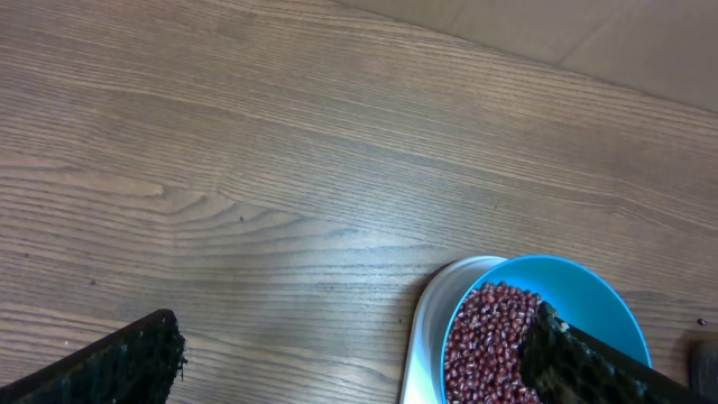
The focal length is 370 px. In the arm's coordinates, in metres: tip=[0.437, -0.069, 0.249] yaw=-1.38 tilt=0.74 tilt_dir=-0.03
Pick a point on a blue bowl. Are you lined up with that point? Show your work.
Blue bowl: pixel (589, 304)
Going straight down, the gripper lands at: (304, 308)
Gap right in the picture ≈ 0.229 m
Gap up in the picture ≈ 0.005 m
Picture right, in the arm's axes = (cos(yaw), sin(yaw)) = (cos(-1.38), sin(-1.38)) = (0.190, -0.982)
Picture up, in the arm's axes = (-sin(yaw), cos(yaw)) = (0.982, 0.190)
Move = gap right · picture right + gap up · picture up = 0.229 · (0.190, -0.982) + 0.005 · (0.982, 0.190) = (0.048, -0.224) m
Goal = tip + move = (0.437, -0.069) + (0.048, -0.224) = (0.485, -0.293) m
Distance to move = √(0.048² + (-0.224)²) = 0.229 m
Lined up (within 0.02 m)? 0.229 ≥ 0.02, so no
